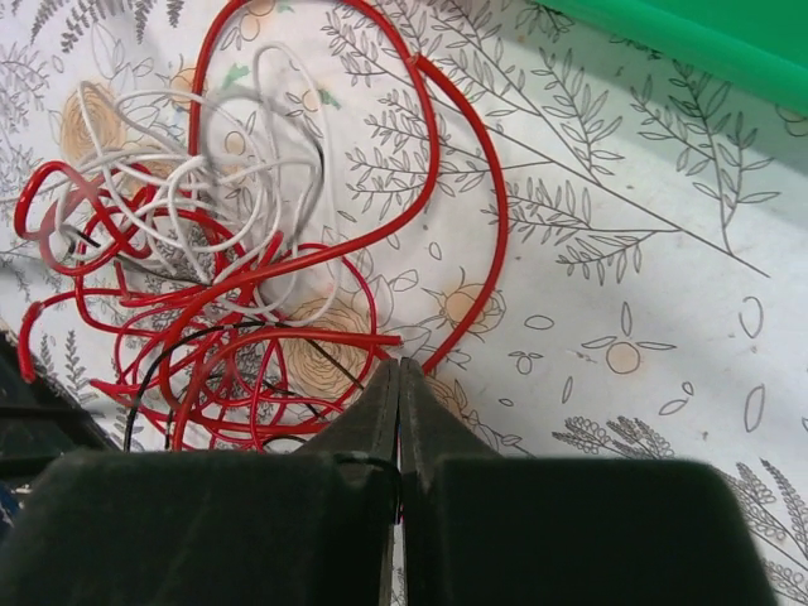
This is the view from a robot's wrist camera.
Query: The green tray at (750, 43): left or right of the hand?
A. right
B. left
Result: A
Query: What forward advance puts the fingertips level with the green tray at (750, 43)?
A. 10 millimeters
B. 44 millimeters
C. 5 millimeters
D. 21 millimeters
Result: D
